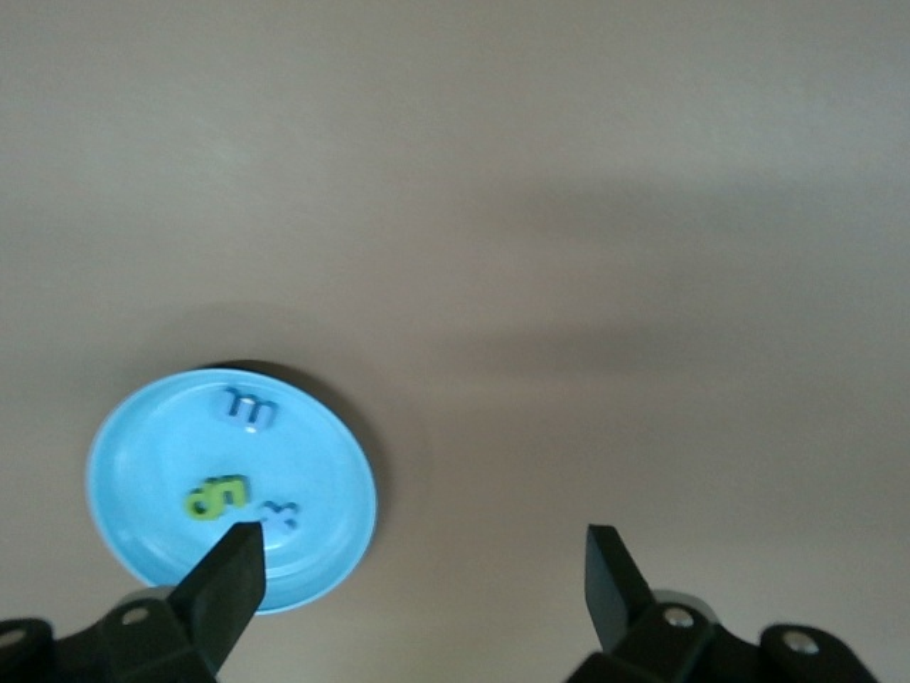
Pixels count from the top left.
What side-to-side motion aligns the claw with the blue plate at (209, 448)?
[1] left: 17.2 centimeters
[2] right: 17.2 centimeters
=> [1] left: 17.2 centimeters
How far is the blue plate at (209, 448) beyond where the jaws currently end, along the gripper axis?
[1] 41.9 centimeters
[2] 23.3 centimeters
[3] 7.2 centimeters
[4] 12.9 centimeters
=> [2] 23.3 centimeters
